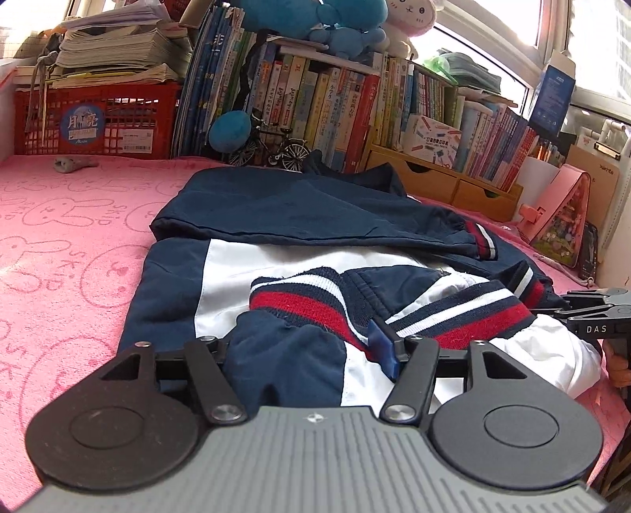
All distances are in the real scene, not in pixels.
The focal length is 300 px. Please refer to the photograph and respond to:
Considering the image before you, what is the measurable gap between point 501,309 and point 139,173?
44.7cm

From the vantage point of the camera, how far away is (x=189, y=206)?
0.741 feet

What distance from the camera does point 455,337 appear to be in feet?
0.503

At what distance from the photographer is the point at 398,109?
1.870ft

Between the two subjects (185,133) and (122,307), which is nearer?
(122,307)

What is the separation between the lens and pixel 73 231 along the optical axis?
0.644 ft

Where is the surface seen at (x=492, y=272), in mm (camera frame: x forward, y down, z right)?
(306, 20, 212)

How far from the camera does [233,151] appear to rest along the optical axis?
459 mm

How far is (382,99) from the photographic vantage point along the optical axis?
1.823 feet

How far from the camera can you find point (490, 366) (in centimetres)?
8.1

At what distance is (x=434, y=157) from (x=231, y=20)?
485 mm

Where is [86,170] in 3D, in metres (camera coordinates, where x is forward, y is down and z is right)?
(0.331, -0.127, -0.341)

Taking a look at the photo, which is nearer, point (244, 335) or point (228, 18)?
point (244, 335)

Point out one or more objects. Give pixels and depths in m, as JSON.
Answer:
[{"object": "small model bicycle", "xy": [272, 146], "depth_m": 0.510}, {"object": "pink towel-like cover", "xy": [71, 253], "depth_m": 0.172}, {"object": "jacket", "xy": [276, 221], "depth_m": 0.255}, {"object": "red crate", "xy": [95, 118], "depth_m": 0.362}]

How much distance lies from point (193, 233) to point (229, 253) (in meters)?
0.033

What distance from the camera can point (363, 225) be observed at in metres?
0.281

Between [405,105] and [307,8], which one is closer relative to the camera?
[307,8]

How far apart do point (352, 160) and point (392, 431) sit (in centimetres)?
55.1
